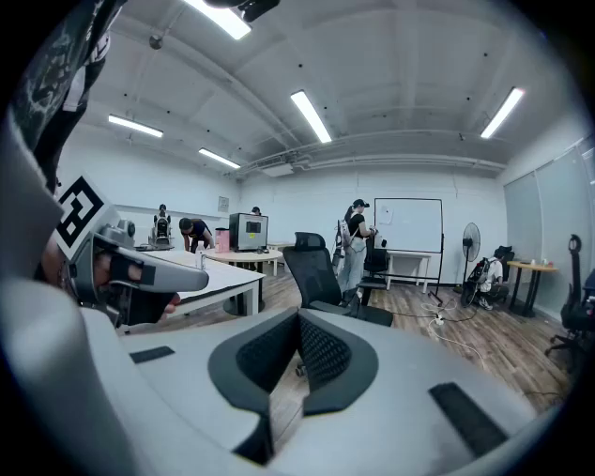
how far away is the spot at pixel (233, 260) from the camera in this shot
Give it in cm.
131 cm
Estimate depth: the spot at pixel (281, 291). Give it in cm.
243 cm
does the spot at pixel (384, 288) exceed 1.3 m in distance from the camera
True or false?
false
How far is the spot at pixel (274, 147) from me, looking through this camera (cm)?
381 cm
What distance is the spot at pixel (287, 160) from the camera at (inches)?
146 in
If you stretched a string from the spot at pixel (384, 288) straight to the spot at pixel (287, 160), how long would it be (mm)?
3914 mm
